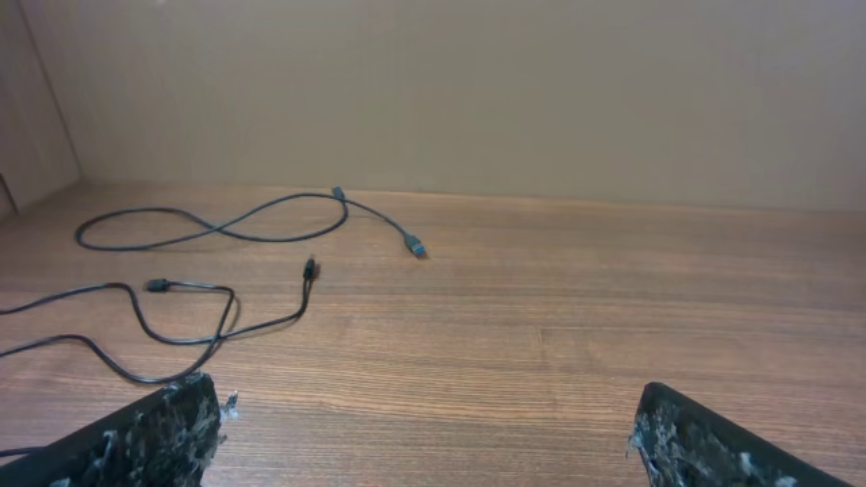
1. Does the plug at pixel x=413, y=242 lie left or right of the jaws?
left
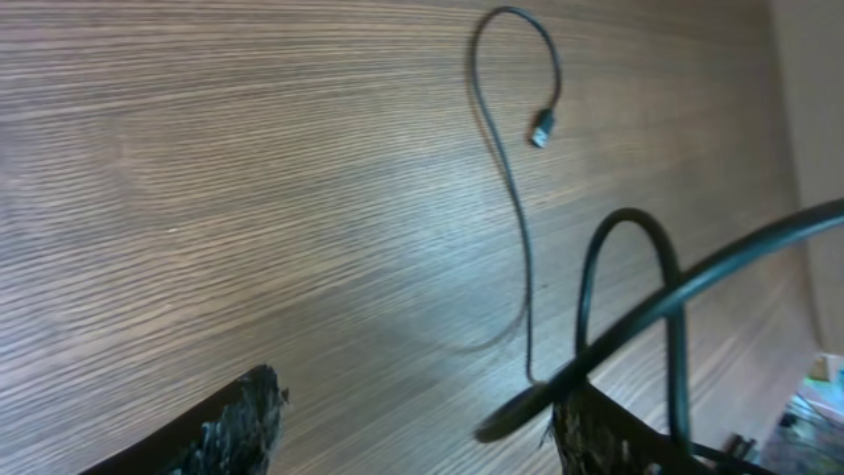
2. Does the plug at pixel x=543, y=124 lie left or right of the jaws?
right
